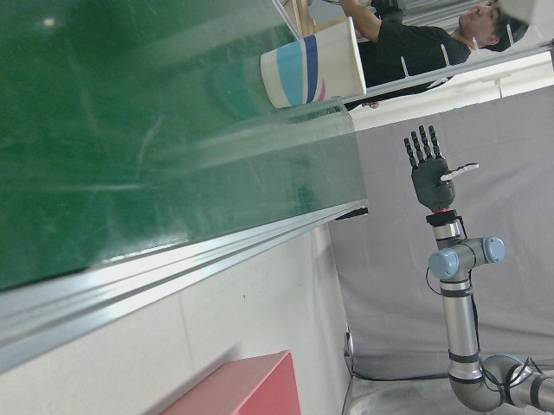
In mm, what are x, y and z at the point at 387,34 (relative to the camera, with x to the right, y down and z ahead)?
(446, -709, 1633)

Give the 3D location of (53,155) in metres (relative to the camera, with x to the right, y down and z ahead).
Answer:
(-0.068, -0.016, 0.120)

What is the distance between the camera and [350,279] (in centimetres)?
162.1

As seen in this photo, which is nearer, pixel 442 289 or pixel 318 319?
pixel 442 289

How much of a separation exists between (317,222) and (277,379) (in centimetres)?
27.4

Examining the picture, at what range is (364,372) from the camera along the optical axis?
1.564 m

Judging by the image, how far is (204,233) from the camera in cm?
20.3

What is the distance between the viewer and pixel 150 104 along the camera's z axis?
17.5cm

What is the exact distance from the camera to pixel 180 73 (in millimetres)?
207

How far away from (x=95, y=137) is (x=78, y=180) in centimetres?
1.9

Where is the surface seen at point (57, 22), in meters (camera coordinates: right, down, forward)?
(-0.073, -0.061, 0.131)

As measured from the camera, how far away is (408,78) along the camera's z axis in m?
1.513

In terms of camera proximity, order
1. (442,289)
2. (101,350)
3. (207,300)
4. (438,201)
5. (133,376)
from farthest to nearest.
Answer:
(438,201), (442,289), (207,300), (133,376), (101,350)

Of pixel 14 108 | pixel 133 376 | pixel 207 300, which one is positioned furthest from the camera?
pixel 207 300

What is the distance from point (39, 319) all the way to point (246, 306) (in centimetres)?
63.7

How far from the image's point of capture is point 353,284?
161.6cm

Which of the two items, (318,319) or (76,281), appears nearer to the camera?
(76,281)

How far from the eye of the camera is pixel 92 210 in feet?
0.431

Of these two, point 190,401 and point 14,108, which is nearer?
point 14,108

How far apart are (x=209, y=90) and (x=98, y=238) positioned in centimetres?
13.6

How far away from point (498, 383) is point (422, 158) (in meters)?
0.665

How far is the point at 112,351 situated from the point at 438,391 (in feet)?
4.411

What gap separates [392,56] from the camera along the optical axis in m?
1.616
